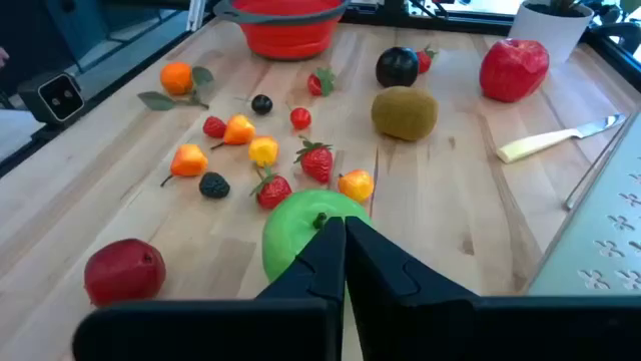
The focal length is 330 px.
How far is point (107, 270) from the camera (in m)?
0.201
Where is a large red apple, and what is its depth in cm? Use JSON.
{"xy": [515, 65], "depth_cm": 39.6}
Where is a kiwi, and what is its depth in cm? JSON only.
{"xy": [404, 106], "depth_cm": 34.9}
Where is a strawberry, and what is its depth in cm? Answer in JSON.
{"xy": [314, 154], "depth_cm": 31.1}
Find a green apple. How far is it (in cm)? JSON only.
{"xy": [296, 219], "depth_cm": 20.4}
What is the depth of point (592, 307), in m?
0.035
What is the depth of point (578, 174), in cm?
33.4
